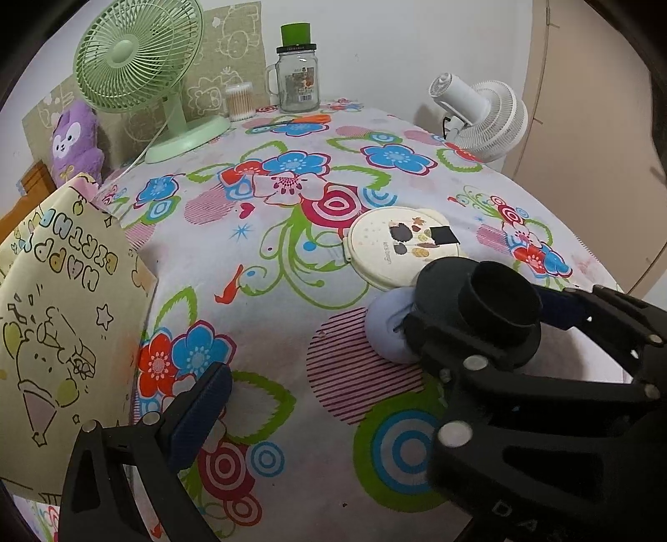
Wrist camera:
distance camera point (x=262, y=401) 107 millimetres
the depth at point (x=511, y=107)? 403 millimetres
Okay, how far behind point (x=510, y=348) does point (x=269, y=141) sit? 201 millimetres
